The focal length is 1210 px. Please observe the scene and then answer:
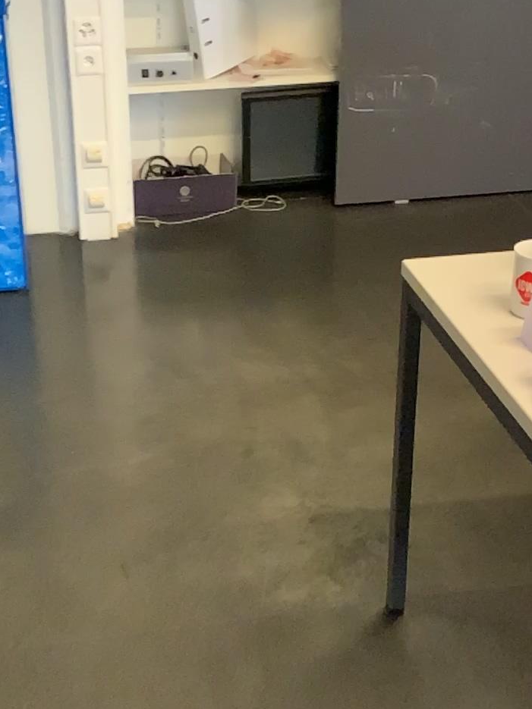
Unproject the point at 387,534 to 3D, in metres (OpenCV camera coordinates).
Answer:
(0.23, 0.33, 2.29)

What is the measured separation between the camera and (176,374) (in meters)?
3.26

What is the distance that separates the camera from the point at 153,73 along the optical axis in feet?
14.1

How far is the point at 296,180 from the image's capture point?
4.56 metres

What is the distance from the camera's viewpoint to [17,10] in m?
3.78

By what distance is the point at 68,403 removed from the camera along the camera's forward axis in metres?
3.12

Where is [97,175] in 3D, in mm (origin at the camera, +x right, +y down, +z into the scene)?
(-587, -623, 4173)

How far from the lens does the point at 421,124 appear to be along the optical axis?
4311 millimetres

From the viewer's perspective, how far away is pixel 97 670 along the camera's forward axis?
2.24m

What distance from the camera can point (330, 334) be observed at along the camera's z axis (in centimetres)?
347

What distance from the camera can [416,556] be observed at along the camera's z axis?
2538 millimetres
